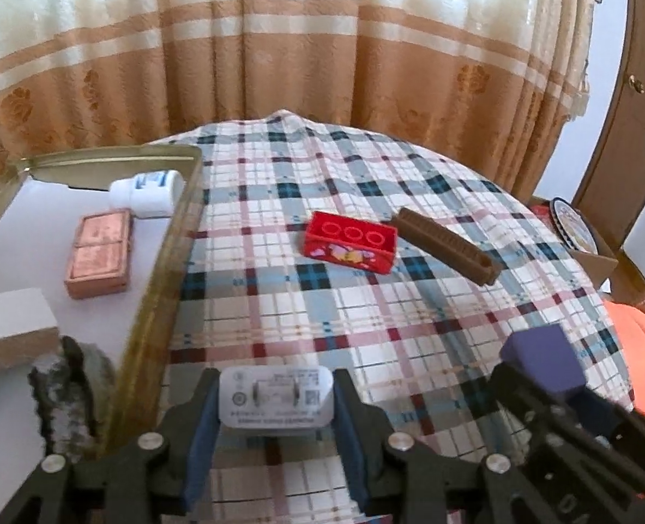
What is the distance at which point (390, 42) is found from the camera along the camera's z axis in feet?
1.63

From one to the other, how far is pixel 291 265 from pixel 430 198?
174 millimetres

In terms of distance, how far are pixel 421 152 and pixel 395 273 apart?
0.22 meters

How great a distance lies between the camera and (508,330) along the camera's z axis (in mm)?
212

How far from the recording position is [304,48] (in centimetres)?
47.6

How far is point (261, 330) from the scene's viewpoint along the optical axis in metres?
0.19

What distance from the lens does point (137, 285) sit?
0.19 meters

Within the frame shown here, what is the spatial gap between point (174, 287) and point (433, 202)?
0.25 m

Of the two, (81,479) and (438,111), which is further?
(438,111)

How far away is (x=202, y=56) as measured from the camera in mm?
451

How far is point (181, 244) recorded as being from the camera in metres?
0.20

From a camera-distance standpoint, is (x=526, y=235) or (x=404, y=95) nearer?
(x=526, y=235)

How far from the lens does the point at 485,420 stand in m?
0.16

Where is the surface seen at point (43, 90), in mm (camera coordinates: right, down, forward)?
(-522, -364, 417)

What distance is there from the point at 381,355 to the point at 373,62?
54.0 cm

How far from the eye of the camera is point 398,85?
61.9 cm

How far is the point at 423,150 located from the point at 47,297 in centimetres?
42.2

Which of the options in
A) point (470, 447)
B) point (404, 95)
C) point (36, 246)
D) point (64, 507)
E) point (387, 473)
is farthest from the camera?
point (404, 95)

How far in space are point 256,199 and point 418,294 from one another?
0.16 meters

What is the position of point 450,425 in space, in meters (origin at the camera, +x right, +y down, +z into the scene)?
(0.074, 0.087, 0.159)

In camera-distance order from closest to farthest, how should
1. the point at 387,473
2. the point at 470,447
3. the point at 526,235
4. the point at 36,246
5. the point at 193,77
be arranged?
the point at 387,473, the point at 470,447, the point at 36,246, the point at 526,235, the point at 193,77

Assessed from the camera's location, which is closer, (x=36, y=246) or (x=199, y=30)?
(x=36, y=246)

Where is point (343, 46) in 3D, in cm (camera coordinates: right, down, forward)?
(4.7, -34.9, 45.9)
